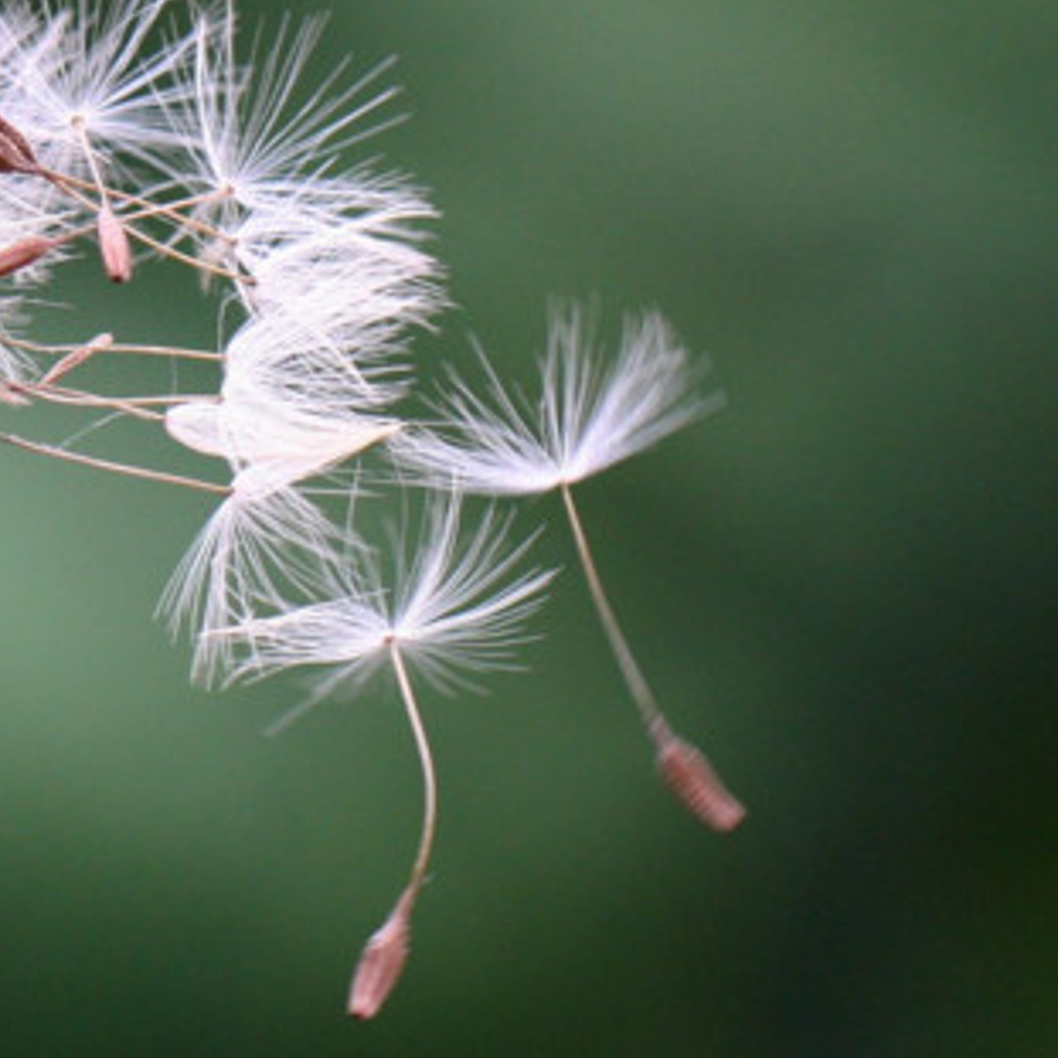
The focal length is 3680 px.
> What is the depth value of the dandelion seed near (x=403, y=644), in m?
0.112 m.
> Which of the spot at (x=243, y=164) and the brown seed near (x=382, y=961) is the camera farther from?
The spot at (x=243, y=164).
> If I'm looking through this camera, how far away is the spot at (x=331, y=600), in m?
0.110 m.
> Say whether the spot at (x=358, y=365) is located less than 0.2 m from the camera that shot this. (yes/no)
Yes.
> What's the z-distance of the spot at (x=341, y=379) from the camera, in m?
0.112 m.
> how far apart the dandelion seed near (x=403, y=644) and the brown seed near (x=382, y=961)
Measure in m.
0.016 m.
